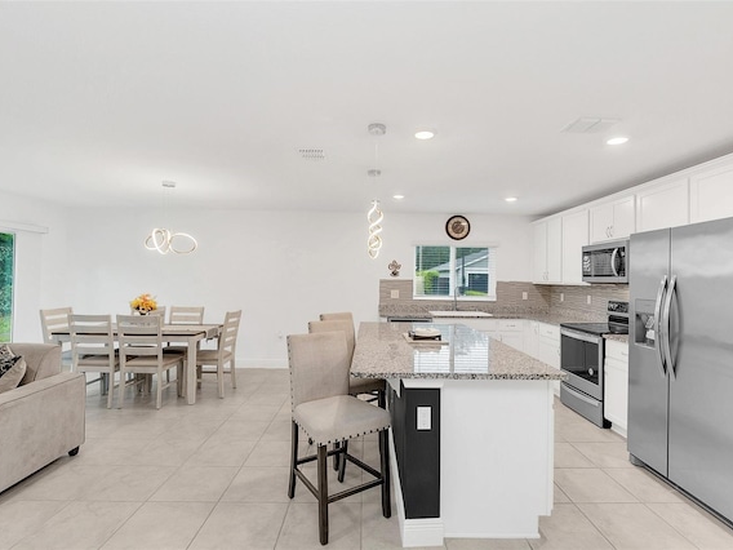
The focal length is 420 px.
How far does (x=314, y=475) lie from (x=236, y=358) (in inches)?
149

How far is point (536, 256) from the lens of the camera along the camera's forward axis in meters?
6.18

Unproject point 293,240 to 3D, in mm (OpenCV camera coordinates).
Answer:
(-1105, -522, 6390)

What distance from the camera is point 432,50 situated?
6.09 feet

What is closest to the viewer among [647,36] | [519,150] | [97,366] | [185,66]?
[647,36]

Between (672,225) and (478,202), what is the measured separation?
7.64 feet

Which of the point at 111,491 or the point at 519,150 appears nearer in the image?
the point at 111,491

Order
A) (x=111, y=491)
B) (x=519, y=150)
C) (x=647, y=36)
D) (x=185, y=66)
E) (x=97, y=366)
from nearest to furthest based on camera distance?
(x=647, y=36) < (x=185, y=66) < (x=111, y=491) < (x=519, y=150) < (x=97, y=366)

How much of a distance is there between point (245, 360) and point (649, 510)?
17.2ft

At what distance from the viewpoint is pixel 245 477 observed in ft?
9.38

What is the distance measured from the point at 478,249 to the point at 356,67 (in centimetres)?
486

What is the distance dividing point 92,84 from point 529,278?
19.0 ft

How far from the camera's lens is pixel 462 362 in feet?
7.64

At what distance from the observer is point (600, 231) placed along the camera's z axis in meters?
4.45

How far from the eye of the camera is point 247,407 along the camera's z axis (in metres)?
4.41

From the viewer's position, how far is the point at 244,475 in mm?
2876

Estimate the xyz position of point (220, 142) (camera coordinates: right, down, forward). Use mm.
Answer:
(-1105, -1001, 3182)

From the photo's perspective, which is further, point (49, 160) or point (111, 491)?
point (49, 160)

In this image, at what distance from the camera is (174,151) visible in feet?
11.3

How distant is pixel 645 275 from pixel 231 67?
297 centimetres

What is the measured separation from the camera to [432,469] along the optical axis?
2.12 m

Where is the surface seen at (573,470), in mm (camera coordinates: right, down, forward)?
(1480, 1395, 2954)

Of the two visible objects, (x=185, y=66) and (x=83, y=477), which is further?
(x=83, y=477)
